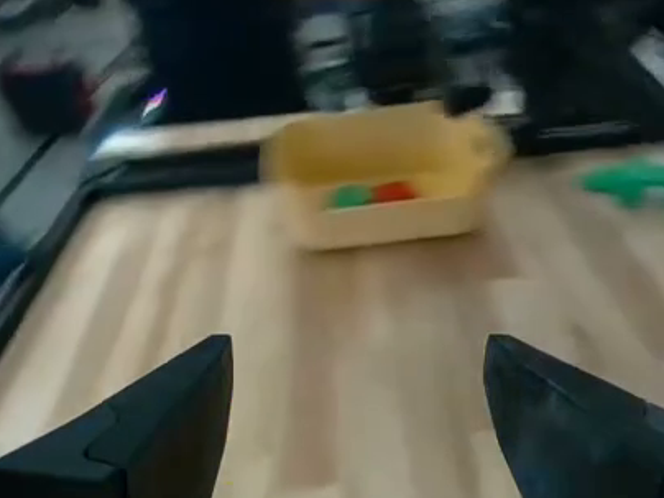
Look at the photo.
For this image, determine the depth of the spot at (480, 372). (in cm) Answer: 37.3 centimeters
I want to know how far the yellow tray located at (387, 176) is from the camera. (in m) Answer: 0.582 meters
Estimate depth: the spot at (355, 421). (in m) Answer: 0.349 meters
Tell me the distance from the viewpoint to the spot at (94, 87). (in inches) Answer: 114.4 inches
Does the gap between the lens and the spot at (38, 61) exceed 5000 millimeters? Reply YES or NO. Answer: NO
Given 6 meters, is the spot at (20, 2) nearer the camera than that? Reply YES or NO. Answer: YES
